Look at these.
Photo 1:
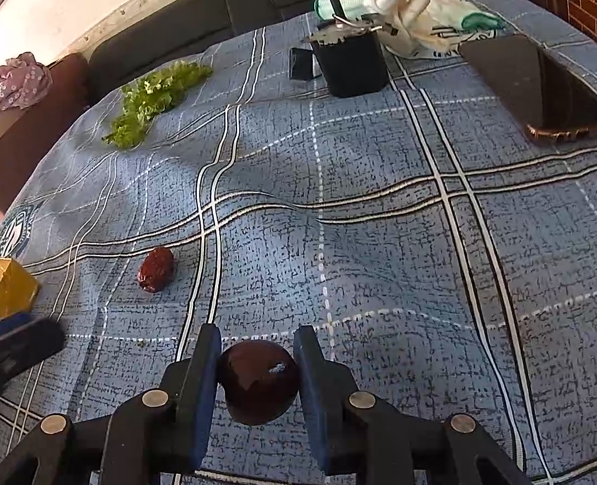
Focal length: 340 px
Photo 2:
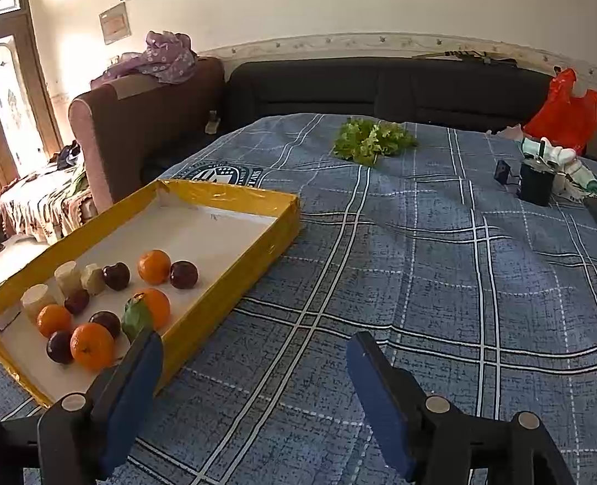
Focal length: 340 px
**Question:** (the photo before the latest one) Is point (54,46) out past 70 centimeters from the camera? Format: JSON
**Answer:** {"value": true}

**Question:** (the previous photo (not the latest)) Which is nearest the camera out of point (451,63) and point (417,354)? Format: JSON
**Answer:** {"value": "point (417,354)"}

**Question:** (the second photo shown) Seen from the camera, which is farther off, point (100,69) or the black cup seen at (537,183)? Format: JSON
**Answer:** {"value": "point (100,69)"}

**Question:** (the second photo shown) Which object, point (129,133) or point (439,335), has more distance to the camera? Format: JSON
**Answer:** {"value": "point (129,133)"}

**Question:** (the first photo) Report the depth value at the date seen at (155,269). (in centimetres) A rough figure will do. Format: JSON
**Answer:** {"value_cm": 20}

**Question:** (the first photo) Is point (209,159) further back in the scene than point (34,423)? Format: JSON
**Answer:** {"value": true}

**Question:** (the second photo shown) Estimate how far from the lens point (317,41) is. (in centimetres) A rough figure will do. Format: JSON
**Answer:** {"value_cm": 161}

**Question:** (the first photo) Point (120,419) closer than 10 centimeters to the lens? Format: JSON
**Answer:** {"value": true}

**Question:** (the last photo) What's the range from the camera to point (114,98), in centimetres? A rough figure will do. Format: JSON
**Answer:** {"value_cm": 120}

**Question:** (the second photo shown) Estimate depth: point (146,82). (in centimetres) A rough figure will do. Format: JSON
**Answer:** {"value_cm": 133}

